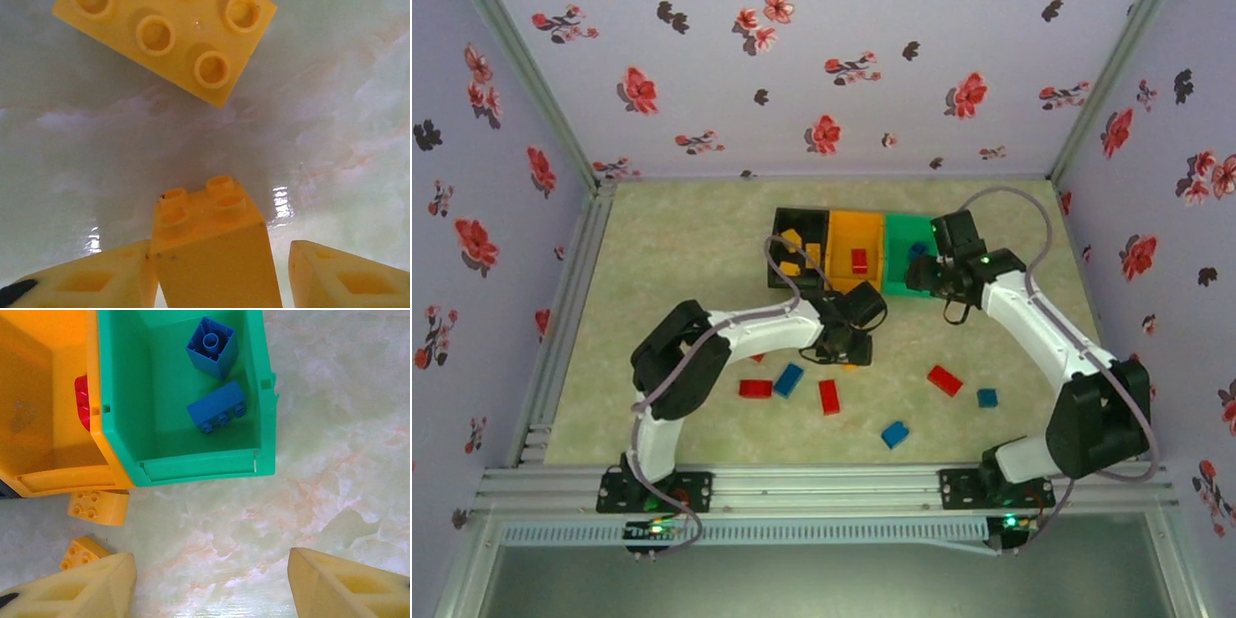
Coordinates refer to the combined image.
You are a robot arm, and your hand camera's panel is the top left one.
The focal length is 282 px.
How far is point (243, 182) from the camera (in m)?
0.106
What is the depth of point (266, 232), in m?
0.075
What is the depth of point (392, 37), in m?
0.103
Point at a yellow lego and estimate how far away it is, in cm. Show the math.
Position in the image: (207, 263)
Edge pixels: (156, 267), (269, 245)
Size in pixels = √((269 − 156)² + (267 − 245)²) = 115 px
Actual size ≈ 3.1 cm
Depth = focal length × actual size ÷ size in pixels = 282 × 3.1 ÷ 115 = 7.6 cm
